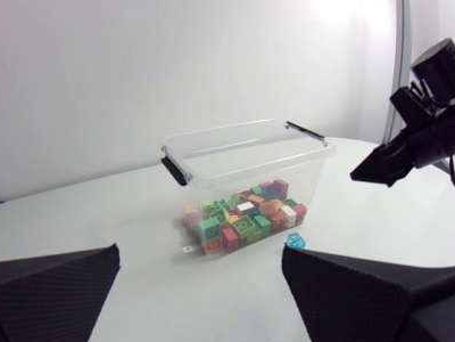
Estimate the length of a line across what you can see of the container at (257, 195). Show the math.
Physical size ≈ 23.8 cm
Opposite edges: (242, 124), (262, 239)
Size in pixels = √((262 - 242)² + (239 - 124)²) = 117 px
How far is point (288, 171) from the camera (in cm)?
40.0
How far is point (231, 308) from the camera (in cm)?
35.2
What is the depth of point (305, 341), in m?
0.289
